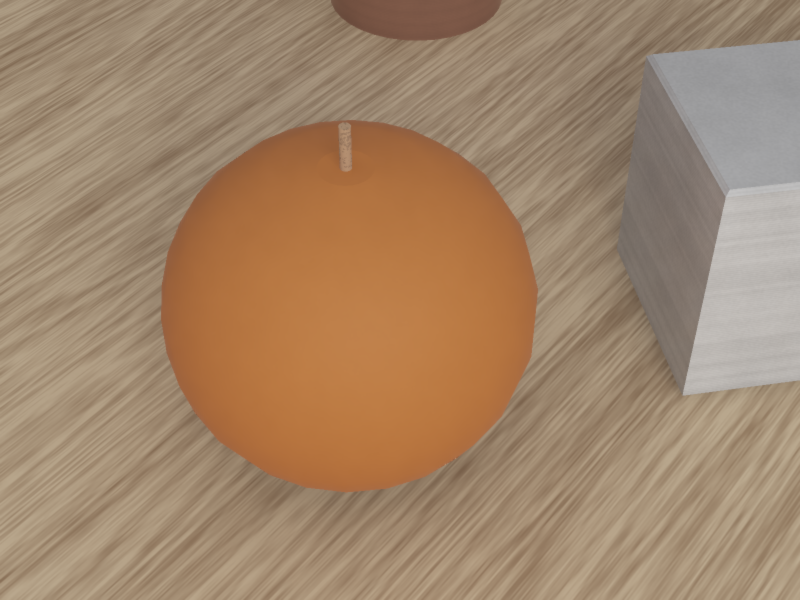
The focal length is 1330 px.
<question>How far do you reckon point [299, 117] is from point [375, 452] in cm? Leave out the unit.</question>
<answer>17.0</answer>
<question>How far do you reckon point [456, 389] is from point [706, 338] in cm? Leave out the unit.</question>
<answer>7.7</answer>
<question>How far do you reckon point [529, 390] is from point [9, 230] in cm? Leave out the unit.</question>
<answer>15.3</answer>
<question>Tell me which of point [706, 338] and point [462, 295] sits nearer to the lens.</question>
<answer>point [462, 295]</answer>
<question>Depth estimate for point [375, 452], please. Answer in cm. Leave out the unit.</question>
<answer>26.5</answer>
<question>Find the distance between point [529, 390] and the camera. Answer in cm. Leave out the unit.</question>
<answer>32.6</answer>
